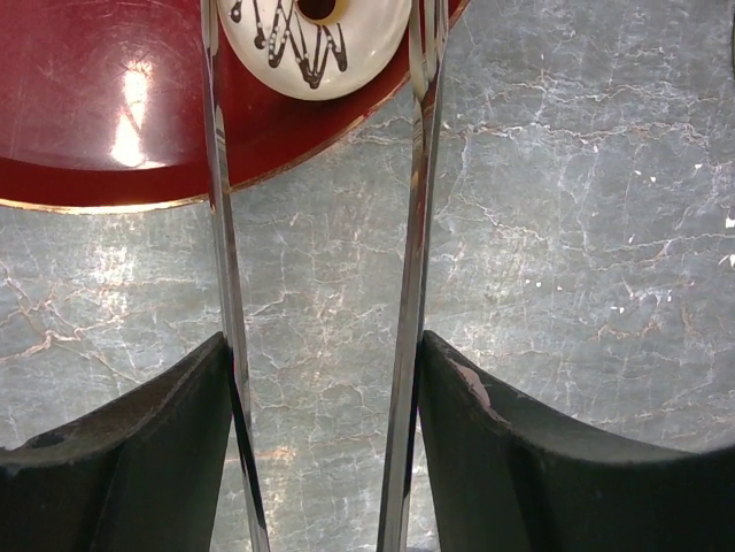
(1) Hey, which is nearer the camera, the surface at (726, 281) or the surface at (323, 282)?
Solution: the surface at (323, 282)
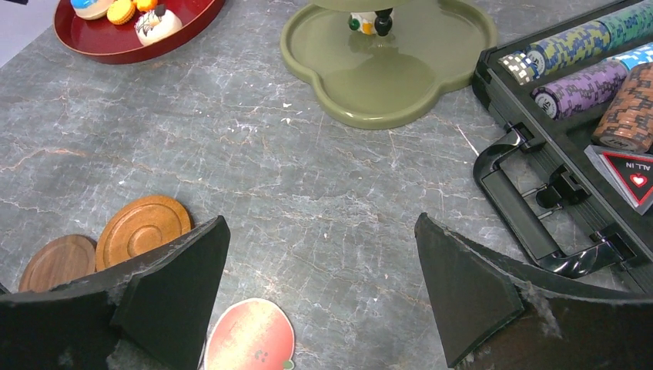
(2) Hey, which is nearer the camera, the surface at (309, 132) or the surface at (604, 259)?
Solution: the surface at (604, 259)
